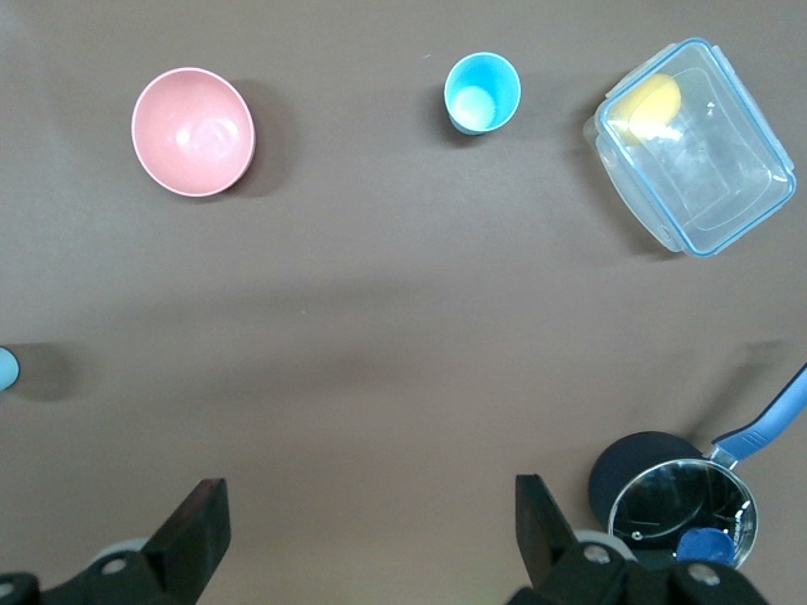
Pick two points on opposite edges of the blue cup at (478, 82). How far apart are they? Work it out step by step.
Actual size ≈ 8.4 cm
Edges: (470, 56), (494, 129)
Size in pixels = √((494 − 470)² + (129 − 56)²) = 77 px
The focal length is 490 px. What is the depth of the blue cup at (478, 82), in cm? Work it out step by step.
Depth = focal length × actual size / size in pixels = 490 × 8.4 / 77 = 53.5 cm
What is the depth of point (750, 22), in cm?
54.4
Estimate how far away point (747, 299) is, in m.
0.597
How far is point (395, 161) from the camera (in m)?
0.580
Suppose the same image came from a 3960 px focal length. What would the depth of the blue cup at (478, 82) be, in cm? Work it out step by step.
Depth = focal length × actual size / size in pixels = 3960 × 8.4 / 77 = 432.0 cm
